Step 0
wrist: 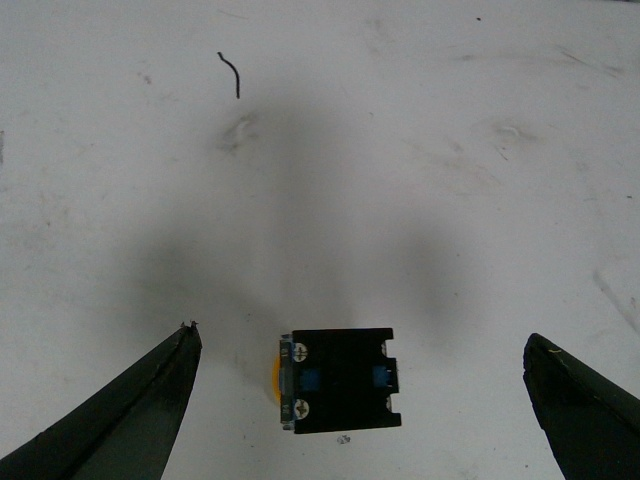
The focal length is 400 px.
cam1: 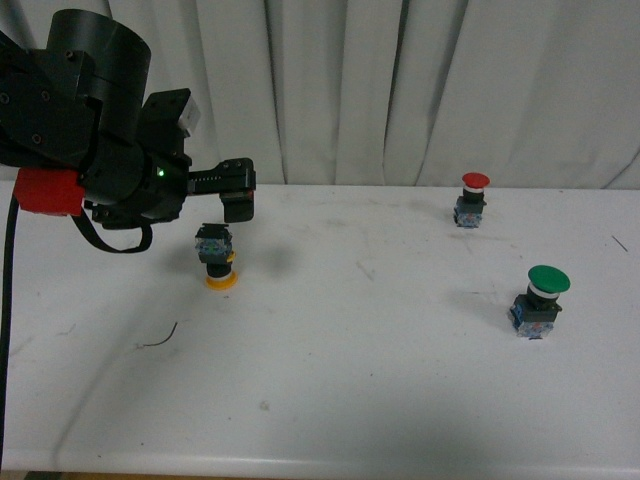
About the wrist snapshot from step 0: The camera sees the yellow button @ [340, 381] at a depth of 11.6 cm.
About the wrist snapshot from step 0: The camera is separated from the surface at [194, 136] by 21.9 cm.
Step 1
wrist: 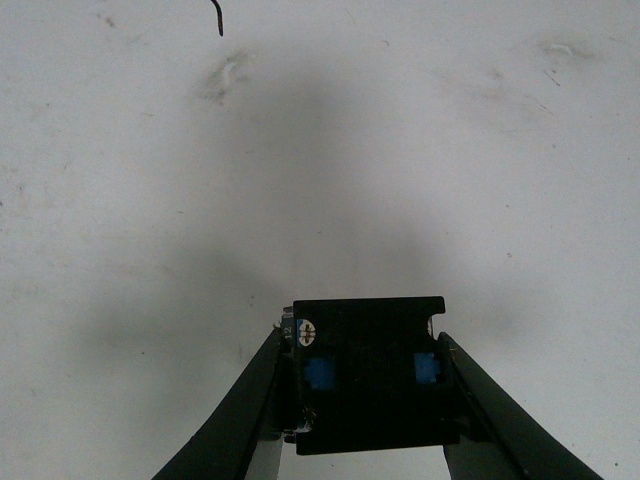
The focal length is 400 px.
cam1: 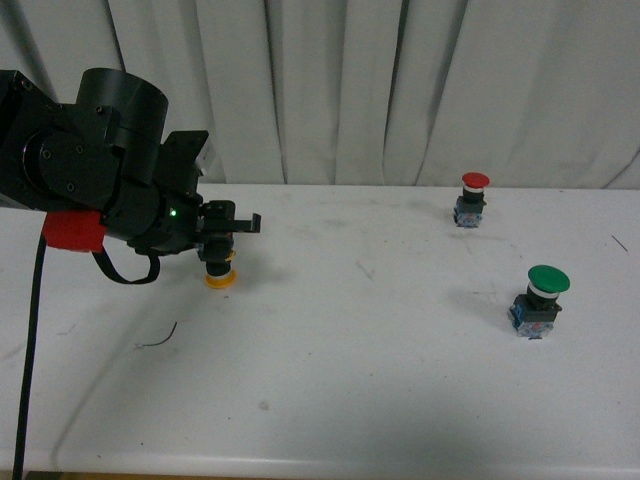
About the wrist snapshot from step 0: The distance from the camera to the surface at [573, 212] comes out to 24.1 cm.
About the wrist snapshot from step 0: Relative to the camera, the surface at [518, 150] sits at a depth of 25.0 cm.
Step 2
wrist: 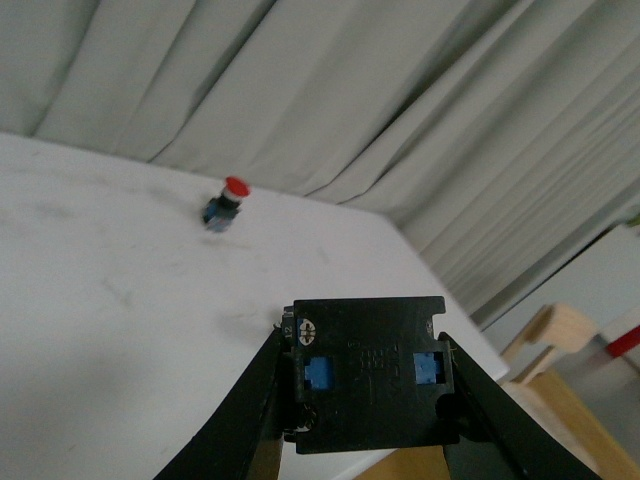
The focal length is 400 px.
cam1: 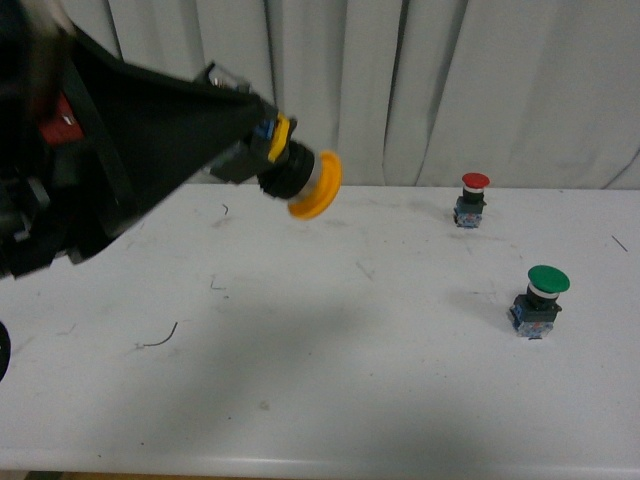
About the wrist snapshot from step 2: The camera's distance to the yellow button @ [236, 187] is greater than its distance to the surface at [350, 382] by 46.1 cm.
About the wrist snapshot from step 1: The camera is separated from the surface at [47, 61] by 18.4 cm.
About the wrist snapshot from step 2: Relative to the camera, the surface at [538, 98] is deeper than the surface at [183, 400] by 53.0 cm.
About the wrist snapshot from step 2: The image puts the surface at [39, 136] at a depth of 47.3 cm.
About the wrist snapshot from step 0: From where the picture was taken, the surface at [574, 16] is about 30.1 cm away.
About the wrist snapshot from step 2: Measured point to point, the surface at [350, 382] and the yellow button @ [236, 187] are 48.8 cm apart.
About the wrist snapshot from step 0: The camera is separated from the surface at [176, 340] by 9.0 cm.
